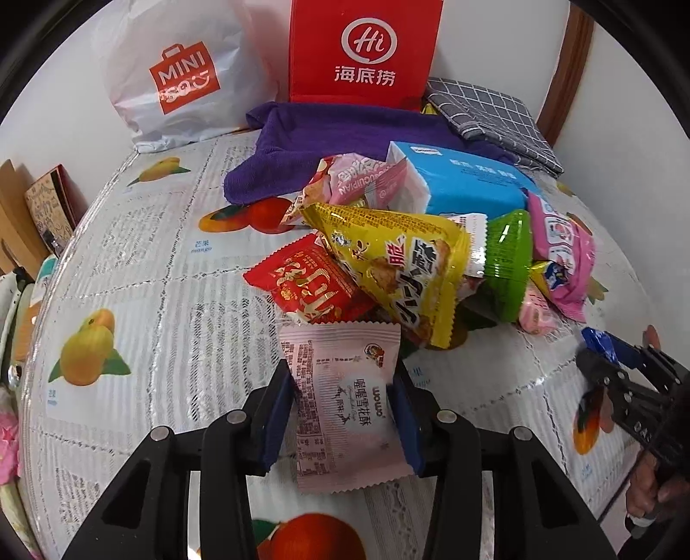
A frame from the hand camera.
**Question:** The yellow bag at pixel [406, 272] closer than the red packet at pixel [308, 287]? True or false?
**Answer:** True

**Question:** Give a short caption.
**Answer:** Gripper picking up a snack packet

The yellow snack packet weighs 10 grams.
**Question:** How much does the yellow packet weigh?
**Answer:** The yellow packet weighs 10 grams.

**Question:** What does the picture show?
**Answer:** A black and blue gripper holds a pale pink snack packet in front of a pile of other snacks on a covered table.

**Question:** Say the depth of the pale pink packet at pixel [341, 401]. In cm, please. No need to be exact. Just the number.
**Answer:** 10

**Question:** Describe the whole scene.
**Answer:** A gripper's jaws hold a pale pink snack packet over a table covered with a fruit-print cloth. Behind it is a pile of colourful snack packets and a blue box, with a purple cloth, a checked cloth, a white bag and a red bag further back. A second gripper and part of a hand are visible at the right.

